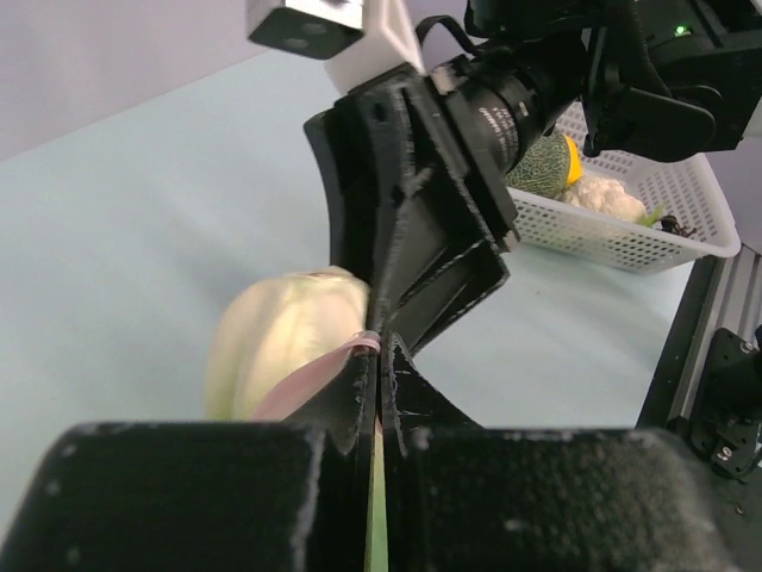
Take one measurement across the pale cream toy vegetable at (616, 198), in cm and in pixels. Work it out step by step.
Actual size ≈ 9.1 cm
Edges: (570, 185), (644, 207)
Apparent size = sqrt((644 - 570)^2 + (207 - 185)^2) = 77 px
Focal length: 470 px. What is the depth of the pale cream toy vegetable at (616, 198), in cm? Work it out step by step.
Depth = focal length * actual size / apparent size = 470 * 9.1 / 77 = 55.5 cm
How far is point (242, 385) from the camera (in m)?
0.167
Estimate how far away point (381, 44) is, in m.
0.183
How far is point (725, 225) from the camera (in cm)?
55.6
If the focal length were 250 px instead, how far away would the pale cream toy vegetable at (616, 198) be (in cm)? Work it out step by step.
Depth = focal length * actual size / apparent size = 250 * 9.1 / 77 = 29.5 cm
